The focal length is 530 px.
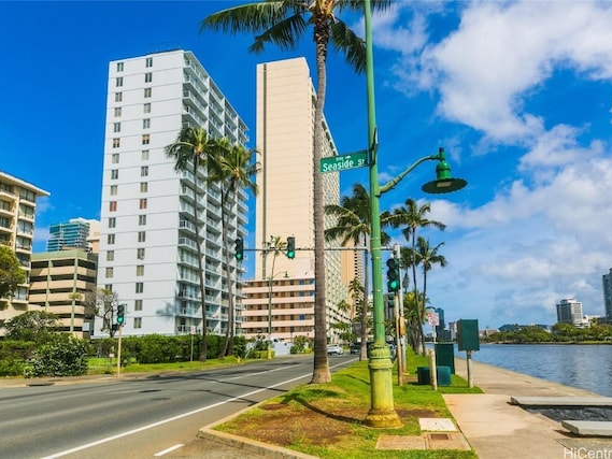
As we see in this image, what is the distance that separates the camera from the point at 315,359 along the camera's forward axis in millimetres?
17812

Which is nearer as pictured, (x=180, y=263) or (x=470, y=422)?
(x=470, y=422)

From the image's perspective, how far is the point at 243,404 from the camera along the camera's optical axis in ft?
49.6

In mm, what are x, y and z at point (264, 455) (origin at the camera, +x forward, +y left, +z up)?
(8182, 648, -3491)

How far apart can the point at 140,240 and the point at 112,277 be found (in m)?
6.95

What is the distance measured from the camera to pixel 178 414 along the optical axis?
13260 mm

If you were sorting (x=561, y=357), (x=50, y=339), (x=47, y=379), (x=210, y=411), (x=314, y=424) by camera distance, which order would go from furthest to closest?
1. (x=561, y=357)
2. (x=50, y=339)
3. (x=47, y=379)
4. (x=210, y=411)
5. (x=314, y=424)

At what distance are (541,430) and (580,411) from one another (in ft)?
19.0

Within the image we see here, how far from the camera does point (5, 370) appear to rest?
30.6m

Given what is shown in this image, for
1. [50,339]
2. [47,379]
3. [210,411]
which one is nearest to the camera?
[210,411]

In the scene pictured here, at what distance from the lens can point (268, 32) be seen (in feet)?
66.0

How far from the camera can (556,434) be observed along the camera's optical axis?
373 inches

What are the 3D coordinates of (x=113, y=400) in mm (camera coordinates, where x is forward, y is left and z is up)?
(16832, 6115, -5433)

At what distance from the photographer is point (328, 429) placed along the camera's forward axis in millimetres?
9780

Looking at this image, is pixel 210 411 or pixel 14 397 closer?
pixel 210 411

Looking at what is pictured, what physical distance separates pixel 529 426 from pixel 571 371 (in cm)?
3625

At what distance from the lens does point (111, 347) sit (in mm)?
51309

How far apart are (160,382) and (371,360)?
18184 millimetres

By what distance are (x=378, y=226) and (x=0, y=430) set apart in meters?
9.02

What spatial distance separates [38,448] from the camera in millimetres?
9163

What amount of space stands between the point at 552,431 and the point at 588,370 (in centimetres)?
3869

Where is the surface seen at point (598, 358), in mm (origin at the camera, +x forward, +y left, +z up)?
(63953, -35419, -15623)

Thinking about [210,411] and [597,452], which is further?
[210,411]
